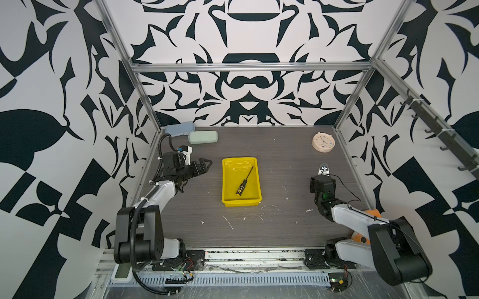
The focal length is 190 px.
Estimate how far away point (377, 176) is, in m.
0.929
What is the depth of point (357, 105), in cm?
109.6
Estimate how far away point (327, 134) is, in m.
1.156
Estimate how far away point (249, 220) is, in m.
0.861
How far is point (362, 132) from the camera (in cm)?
103.9
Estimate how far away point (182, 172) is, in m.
0.766
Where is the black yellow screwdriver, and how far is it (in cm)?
(241, 188), 93.0 cm
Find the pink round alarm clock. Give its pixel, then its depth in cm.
(323, 142), 112.2 cm
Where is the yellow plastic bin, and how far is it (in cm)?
(242, 186), 93.3 cm
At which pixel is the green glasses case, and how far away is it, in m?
(194, 138), 1.145 m
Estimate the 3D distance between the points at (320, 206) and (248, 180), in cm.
39.3
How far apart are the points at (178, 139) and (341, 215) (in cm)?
94.3
